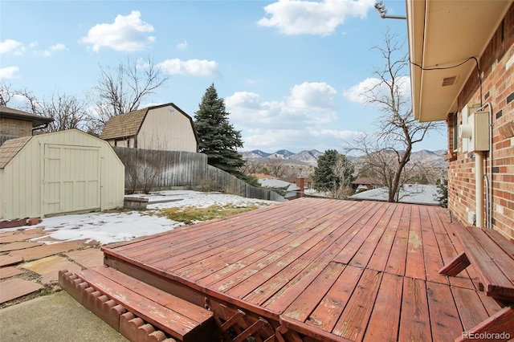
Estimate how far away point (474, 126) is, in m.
2.207
